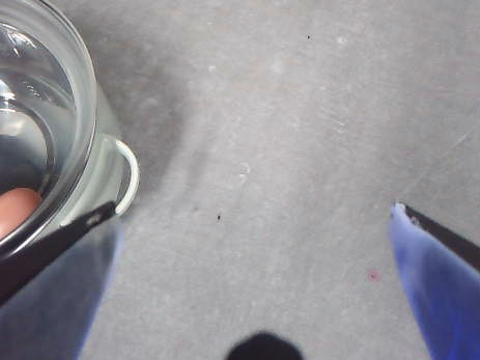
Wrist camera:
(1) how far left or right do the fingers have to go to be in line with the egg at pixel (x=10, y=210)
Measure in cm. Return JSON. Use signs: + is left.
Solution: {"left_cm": 19.1}
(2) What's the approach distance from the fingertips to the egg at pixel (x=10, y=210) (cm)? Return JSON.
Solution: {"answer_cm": 20.1}
